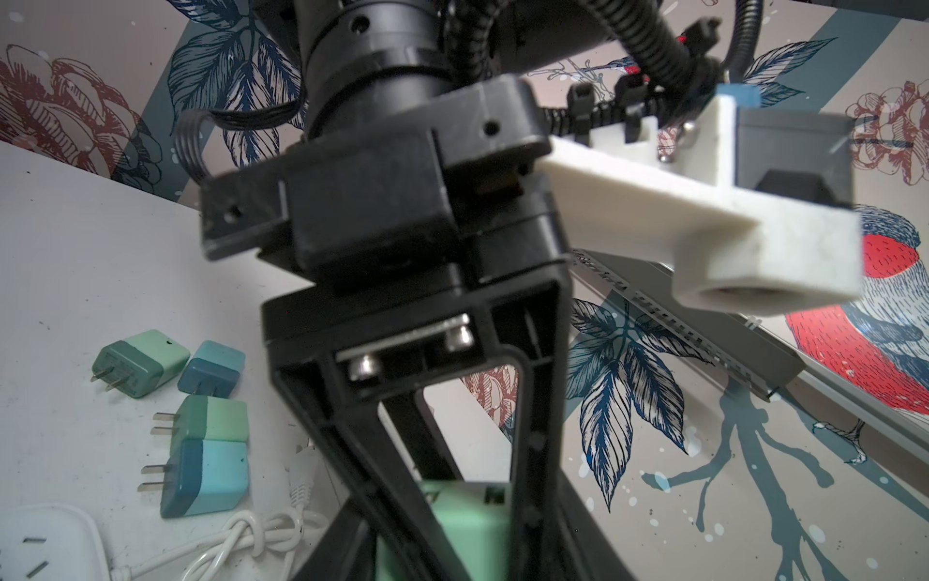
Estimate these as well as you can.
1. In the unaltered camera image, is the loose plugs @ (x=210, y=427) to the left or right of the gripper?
left
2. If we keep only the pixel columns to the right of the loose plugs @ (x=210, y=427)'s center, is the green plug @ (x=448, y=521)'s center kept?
yes
